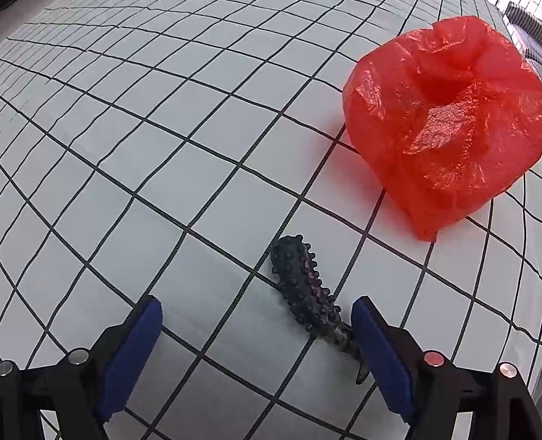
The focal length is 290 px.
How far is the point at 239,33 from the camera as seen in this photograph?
0.713 ft

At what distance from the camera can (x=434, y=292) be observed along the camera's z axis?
0.434 feet

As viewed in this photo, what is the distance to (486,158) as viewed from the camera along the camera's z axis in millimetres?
104

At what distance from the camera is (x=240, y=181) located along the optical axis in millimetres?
153

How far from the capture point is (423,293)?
132mm

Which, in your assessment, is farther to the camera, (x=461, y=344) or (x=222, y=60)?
(x=222, y=60)

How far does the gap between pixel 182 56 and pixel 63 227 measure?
0.162m

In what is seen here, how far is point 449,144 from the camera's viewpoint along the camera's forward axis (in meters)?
0.109

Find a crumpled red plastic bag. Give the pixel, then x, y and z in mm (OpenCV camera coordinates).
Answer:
(445,121), at (79, -45, 107)

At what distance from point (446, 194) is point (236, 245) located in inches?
4.07

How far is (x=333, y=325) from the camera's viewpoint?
0.118 metres

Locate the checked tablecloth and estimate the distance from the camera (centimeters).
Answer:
(116, 121), 17.1 centimeters

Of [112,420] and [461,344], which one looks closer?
[112,420]

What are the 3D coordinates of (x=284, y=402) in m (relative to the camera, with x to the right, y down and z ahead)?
(0.007, 0.082, 0.110)

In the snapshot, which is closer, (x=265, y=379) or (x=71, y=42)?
(x=265, y=379)

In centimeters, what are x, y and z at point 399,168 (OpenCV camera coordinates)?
(5.7, -2.3, 11.7)

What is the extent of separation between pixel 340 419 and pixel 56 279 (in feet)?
0.539

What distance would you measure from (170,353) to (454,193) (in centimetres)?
15.0

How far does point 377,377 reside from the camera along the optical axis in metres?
0.087
